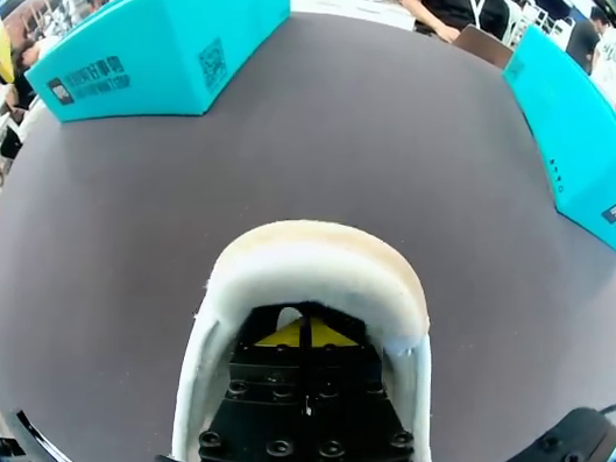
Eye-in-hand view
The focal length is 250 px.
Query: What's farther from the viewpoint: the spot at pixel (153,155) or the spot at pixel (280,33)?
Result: The spot at pixel (280,33)
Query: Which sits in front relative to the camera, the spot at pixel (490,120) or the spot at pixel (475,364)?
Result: The spot at pixel (475,364)
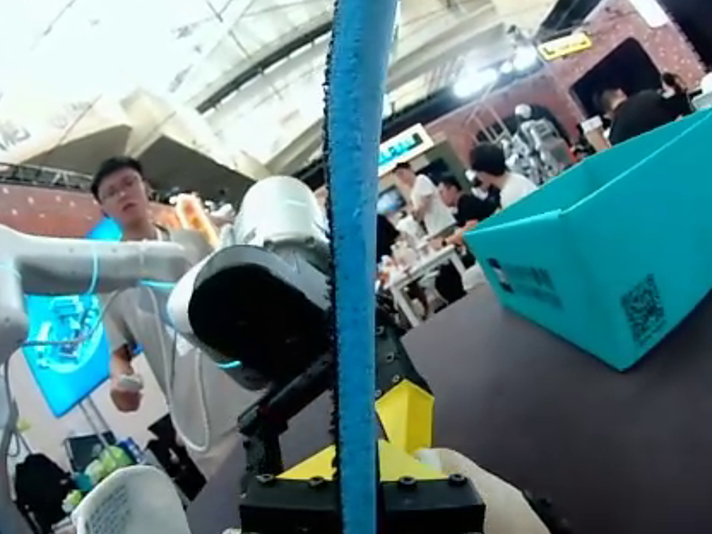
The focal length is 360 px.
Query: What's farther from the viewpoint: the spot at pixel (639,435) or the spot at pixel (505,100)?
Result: The spot at pixel (505,100)
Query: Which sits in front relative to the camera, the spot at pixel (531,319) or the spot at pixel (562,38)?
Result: The spot at pixel (531,319)
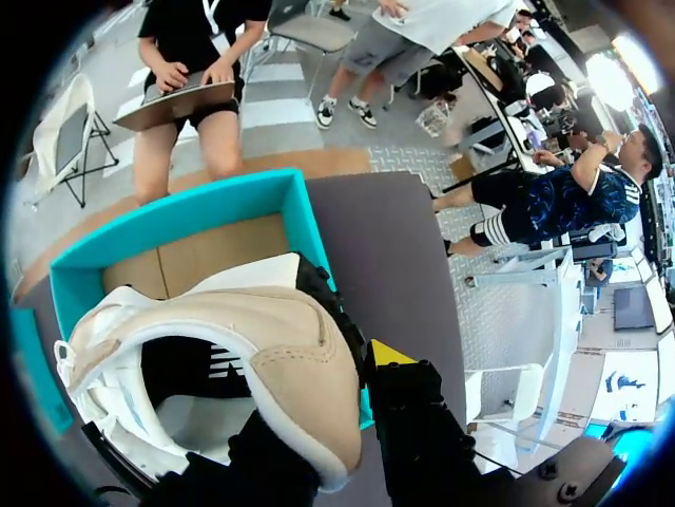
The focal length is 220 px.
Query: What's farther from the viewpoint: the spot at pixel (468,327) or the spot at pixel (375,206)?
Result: The spot at pixel (468,327)
